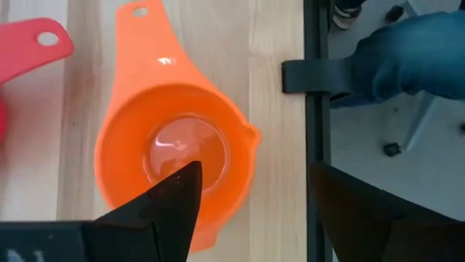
Q: is the orange cup on the gripper's right side
Write 1 for yes and 0 for no.
A: 0
Q: Looking at this frame, how far are the fingertips from the handle at x=25, y=54 in centimeters?
A: Around 15.5 cm.
Q: Ignoring left-right and up-down, how far ahead of the fingers along the approach axis is the orange cup in centimeters?
A: Around 6.7 cm.
